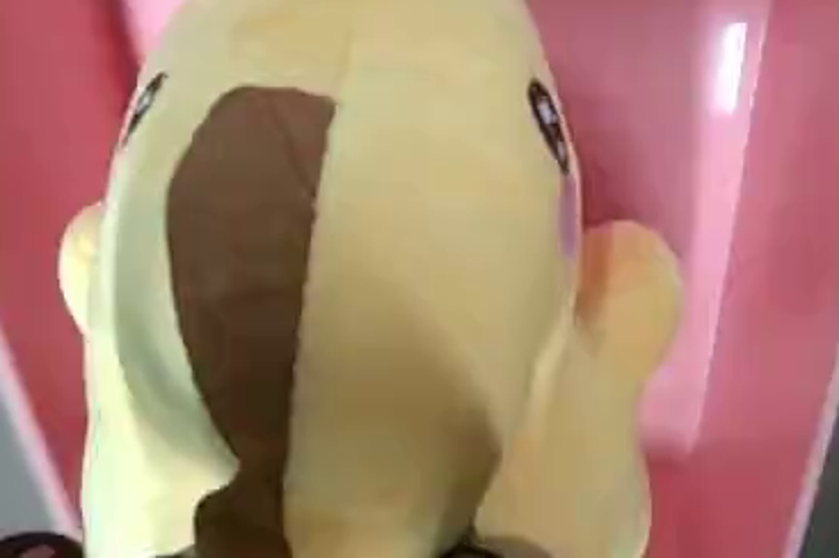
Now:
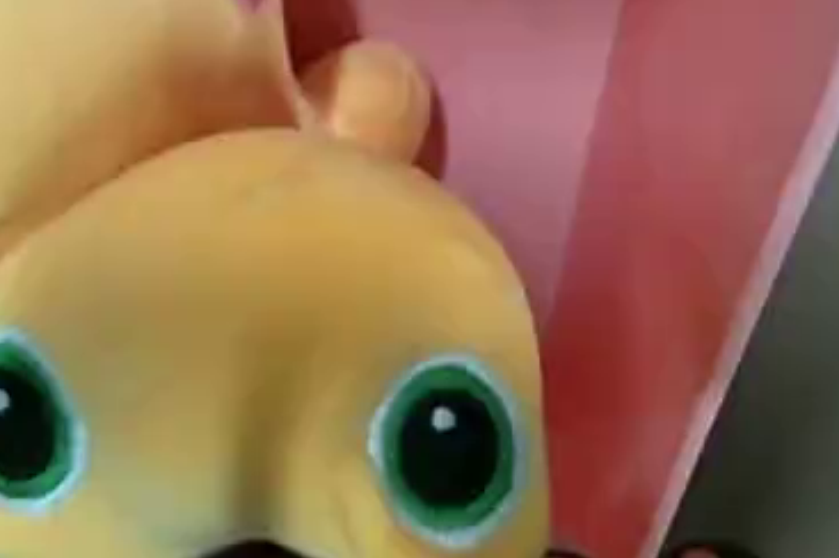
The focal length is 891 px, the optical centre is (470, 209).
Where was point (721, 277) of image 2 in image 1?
out of view
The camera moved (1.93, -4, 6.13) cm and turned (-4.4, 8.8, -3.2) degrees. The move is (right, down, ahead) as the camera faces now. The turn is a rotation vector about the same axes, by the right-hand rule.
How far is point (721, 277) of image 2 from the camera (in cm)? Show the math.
In image 1: out of view, so can't triangulate
Depth ≈ 15.8 cm
